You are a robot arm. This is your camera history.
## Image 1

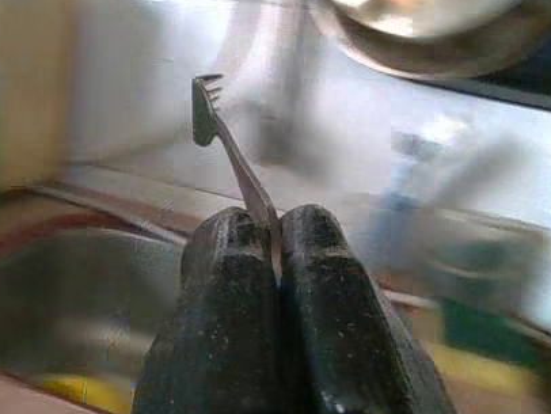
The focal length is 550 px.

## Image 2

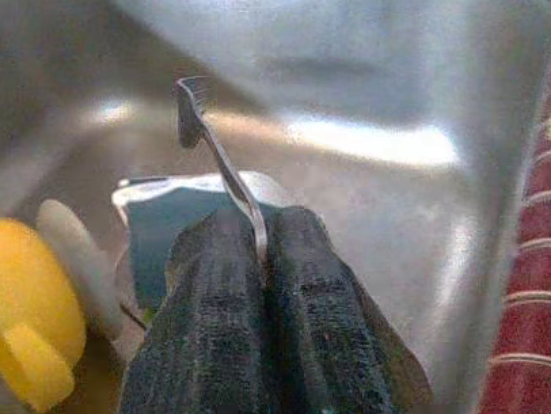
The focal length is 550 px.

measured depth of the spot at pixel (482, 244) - 0.316 meters
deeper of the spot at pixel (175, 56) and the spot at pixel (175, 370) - the spot at pixel (175, 56)
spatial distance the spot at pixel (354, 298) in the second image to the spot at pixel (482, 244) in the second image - 0.265 meters
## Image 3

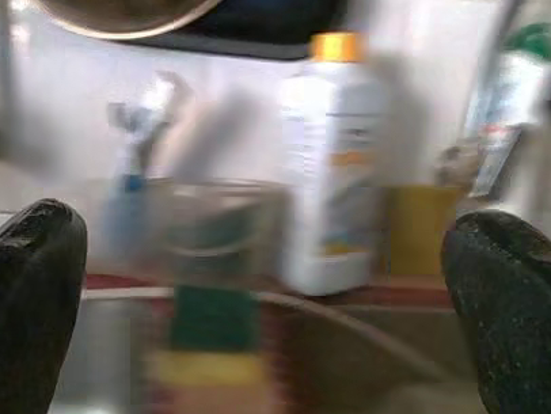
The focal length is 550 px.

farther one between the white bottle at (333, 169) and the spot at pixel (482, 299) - the white bottle at (333, 169)
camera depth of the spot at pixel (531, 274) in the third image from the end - 0.541 meters
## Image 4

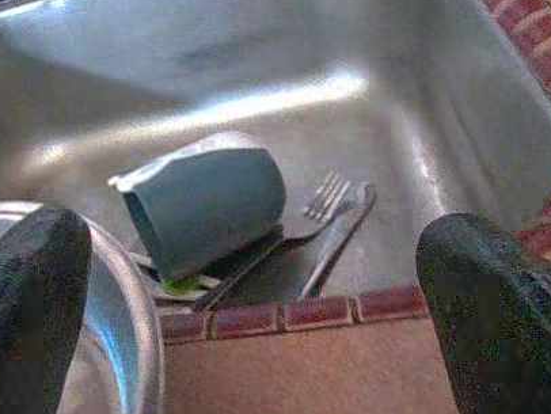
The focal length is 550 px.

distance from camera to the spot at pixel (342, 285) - 0.339 meters
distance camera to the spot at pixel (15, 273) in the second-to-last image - 0.068 meters
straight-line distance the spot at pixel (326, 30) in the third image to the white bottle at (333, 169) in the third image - 0.129 meters
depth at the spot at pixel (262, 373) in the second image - 0.061 meters
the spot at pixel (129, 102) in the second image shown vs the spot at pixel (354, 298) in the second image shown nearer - the spot at pixel (354, 298) in the second image shown
